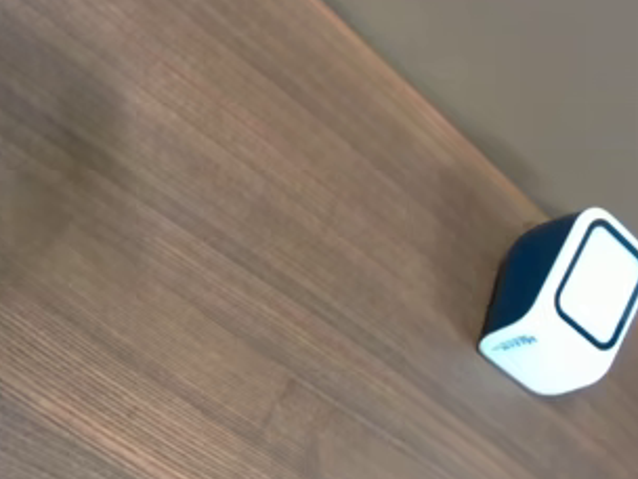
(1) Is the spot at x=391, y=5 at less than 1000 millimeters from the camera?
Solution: Yes.
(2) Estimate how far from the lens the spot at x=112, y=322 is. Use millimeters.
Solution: 368 millimeters.
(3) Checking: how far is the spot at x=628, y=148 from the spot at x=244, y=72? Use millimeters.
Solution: 311 millimeters.
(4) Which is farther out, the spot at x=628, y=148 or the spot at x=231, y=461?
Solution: The spot at x=628, y=148.
